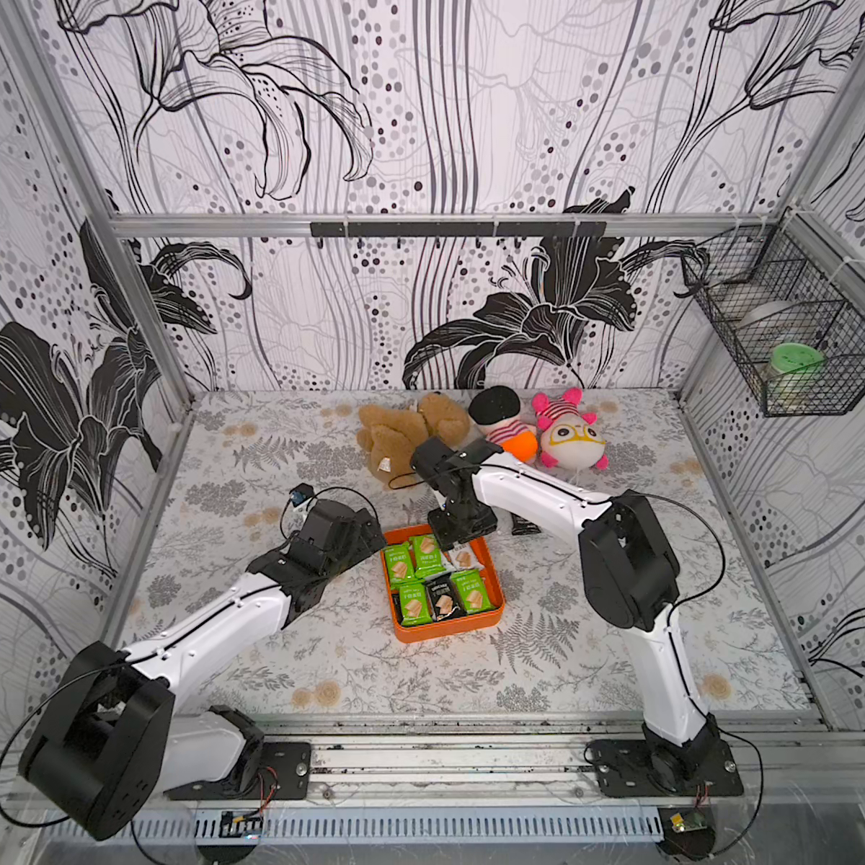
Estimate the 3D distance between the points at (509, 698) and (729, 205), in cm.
92.3
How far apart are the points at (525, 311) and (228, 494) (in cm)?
72.1
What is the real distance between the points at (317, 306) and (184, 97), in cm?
40.8
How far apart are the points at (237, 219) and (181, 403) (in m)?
0.498
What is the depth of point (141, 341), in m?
1.093
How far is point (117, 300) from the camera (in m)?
1.003
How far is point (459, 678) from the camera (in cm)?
84.0
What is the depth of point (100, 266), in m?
0.946
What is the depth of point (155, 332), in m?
1.103
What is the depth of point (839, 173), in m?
0.836
